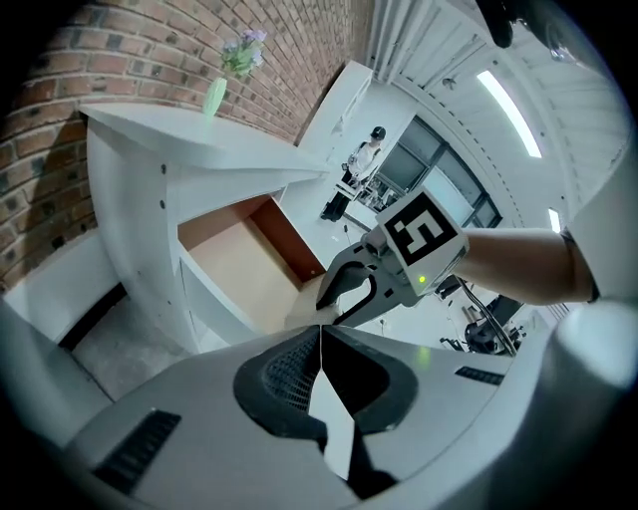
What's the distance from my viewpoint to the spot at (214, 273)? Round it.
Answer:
27 cm.
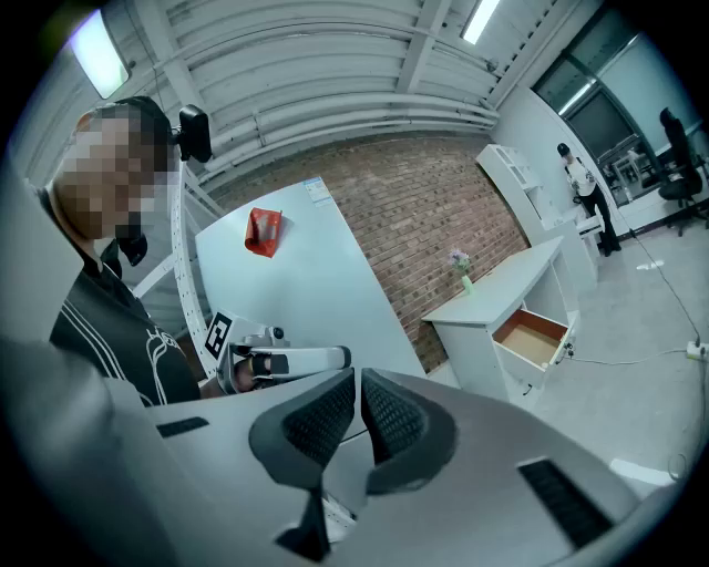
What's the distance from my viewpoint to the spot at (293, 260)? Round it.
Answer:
50 cm.
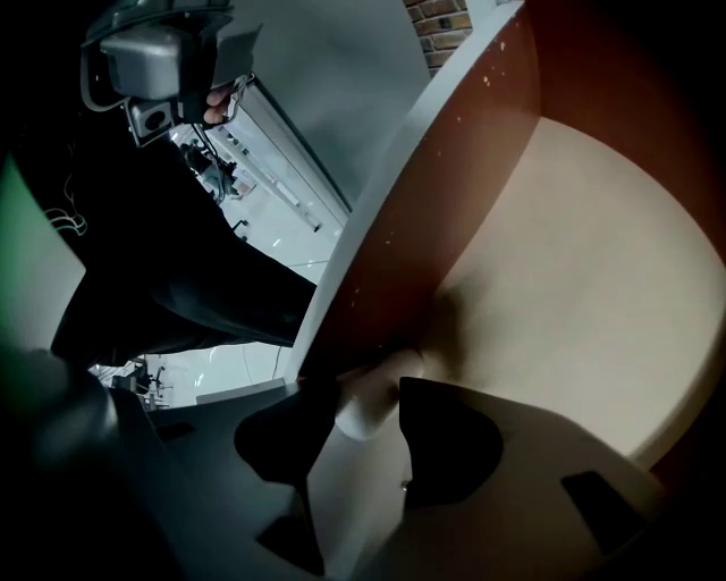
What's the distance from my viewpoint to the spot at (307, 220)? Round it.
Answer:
96 cm.
